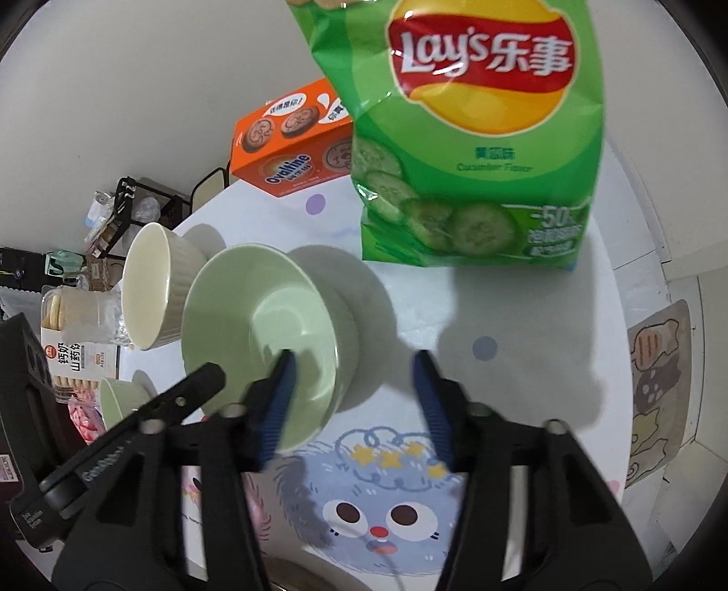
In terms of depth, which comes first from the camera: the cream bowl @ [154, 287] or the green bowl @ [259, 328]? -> the green bowl
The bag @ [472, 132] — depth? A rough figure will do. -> about 8cm
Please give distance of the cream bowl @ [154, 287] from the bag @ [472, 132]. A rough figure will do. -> about 30cm
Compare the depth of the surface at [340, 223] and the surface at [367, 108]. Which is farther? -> the surface at [340, 223]
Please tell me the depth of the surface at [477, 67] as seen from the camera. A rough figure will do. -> about 6cm
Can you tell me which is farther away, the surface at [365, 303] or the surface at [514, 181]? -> the surface at [365, 303]
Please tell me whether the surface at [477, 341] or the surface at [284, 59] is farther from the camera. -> the surface at [284, 59]
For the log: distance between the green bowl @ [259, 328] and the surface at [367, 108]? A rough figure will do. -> about 17cm
